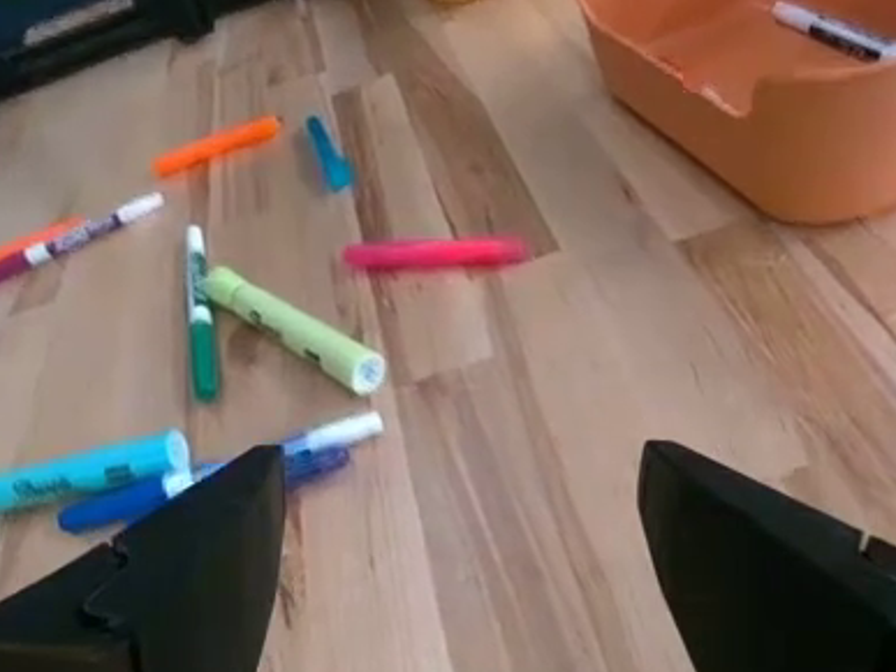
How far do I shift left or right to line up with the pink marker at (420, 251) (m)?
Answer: left: 0.002 m
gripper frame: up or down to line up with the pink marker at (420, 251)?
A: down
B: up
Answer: A
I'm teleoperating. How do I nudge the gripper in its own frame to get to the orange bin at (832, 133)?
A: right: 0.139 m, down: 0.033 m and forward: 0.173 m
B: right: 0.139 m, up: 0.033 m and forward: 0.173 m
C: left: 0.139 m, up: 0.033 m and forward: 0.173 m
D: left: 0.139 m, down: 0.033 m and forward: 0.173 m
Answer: B
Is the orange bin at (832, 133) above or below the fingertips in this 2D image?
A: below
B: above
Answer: B
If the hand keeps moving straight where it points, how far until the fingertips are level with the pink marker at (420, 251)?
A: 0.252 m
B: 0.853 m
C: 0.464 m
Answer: A
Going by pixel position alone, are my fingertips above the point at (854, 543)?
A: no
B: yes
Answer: B
